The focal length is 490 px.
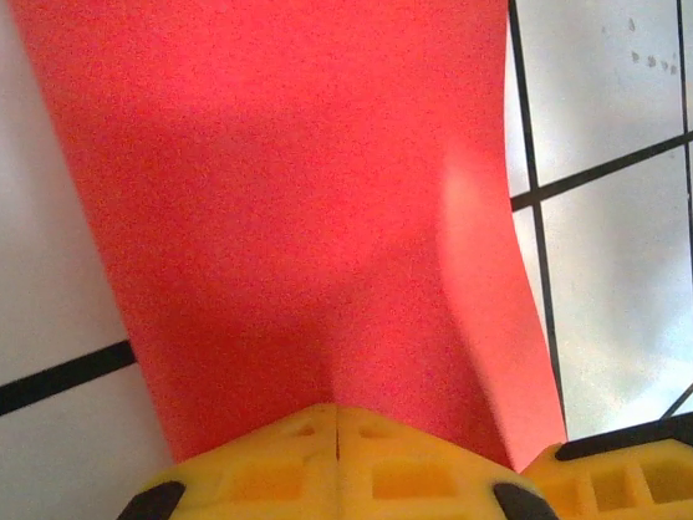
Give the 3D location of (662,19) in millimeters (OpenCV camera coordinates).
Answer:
(108, -82, 171)

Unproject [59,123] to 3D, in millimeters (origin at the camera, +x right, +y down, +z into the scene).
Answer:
(-40, -19, 65)

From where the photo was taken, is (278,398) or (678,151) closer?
(278,398)

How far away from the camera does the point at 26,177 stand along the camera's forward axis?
0.063 m

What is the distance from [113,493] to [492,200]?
0.329 feet

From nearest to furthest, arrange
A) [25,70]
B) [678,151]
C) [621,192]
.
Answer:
[25,70] < [621,192] < [678,151]

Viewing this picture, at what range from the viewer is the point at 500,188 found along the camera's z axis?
125 mm

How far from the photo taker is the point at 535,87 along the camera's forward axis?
12.9 cm

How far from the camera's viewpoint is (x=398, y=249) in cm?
10.5

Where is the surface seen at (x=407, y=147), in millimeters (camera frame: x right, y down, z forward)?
(13, -24, 105)

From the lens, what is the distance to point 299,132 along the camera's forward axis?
8.9cm

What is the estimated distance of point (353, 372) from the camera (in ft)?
0.330

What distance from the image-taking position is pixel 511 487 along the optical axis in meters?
0.065

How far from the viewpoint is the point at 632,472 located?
0.110 meters

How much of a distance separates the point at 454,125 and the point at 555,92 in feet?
0.135

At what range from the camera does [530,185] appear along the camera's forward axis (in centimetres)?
13.1

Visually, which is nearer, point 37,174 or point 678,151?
point 37,174

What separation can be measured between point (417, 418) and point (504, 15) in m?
0.098

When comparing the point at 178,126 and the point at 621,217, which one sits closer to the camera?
the point at 178,126

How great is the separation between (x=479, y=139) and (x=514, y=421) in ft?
0.244

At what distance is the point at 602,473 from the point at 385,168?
0.084 meters

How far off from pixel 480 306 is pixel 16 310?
0.098 m

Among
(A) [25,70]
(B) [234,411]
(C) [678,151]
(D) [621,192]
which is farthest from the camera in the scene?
(C) [678,151]
